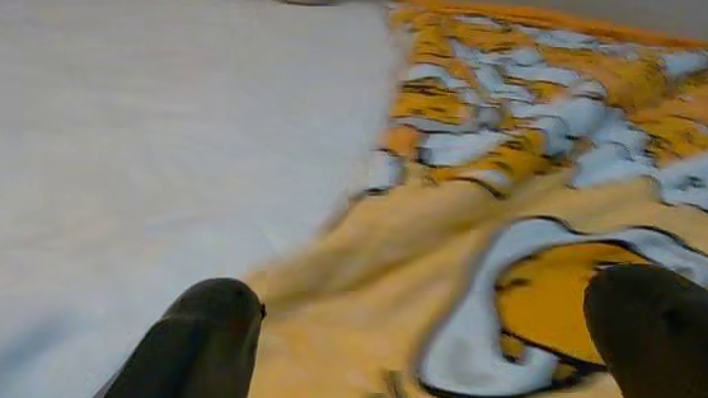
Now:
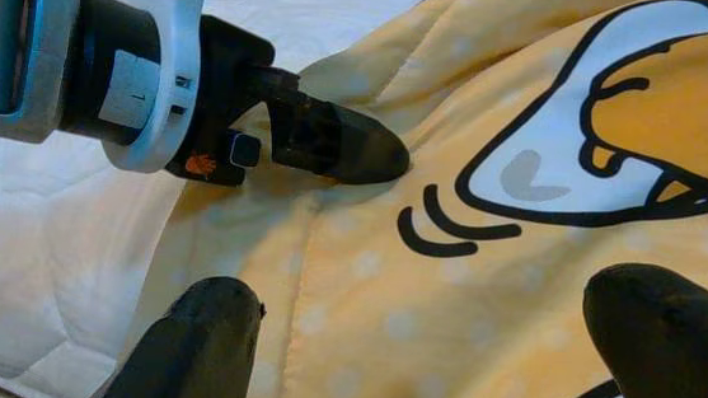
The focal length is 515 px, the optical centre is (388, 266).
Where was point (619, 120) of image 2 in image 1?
[521, 314]
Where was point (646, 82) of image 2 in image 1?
[529, 282]
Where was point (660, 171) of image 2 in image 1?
[554, 357]
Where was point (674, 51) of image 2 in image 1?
[544, 257]
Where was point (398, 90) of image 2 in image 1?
[349, 286]
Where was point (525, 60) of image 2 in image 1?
[444, 262]
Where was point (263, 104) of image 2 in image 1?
hidden
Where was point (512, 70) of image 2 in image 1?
[436, 271]
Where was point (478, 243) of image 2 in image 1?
out of view
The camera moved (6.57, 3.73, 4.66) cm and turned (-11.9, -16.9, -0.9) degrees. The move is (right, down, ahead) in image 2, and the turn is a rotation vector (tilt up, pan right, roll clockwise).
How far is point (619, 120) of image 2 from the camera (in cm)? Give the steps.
Match in image 1: (521, 314)
Lens distortion: small
Without the rotation = (521, 314) rotated by (11.9, 16.9, 0.9) degrees = (703, 209)
Disparity in y = 209 - 120 = 89 px
Pixels from centre = 209 - 266 = -57 px
Depth = (focal length * move down - pixels from centre * move ahead) / disparity = (515 * 3.73 - (-57) * 4.66) / 89 = (1920.95 - (-265.62)) / 89 = 2186.57 / 89 = 24.6 cm
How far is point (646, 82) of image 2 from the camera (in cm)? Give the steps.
Match in image 1: (529, 282)
Lens distortion: small
Without the rotation = (529, 282) rotated by (11.9, 16.9, 0.9) degrees = (718, 172)
Disparity in y = 172 - 82 = 90 px
Pixels from centre = 172 - 266 = -94 px
Depth = (focal length * move down - pixels from centre * move ahead) / disparity = (515 * 3.73 - (-94) * 4.66) / 90 = (1920.95 - (-438.04)) / 90 = 2358.99 / 90 = 26.2 cm
